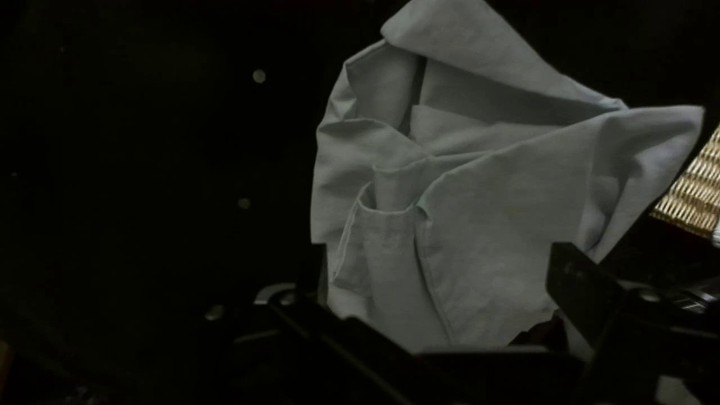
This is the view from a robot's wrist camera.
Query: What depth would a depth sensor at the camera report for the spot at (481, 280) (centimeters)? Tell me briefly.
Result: 22.8cm.
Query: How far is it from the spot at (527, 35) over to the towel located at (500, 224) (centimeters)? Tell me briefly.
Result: Around 10.6cm, point to point.
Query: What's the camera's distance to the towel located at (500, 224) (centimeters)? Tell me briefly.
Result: That's 22.0cm.
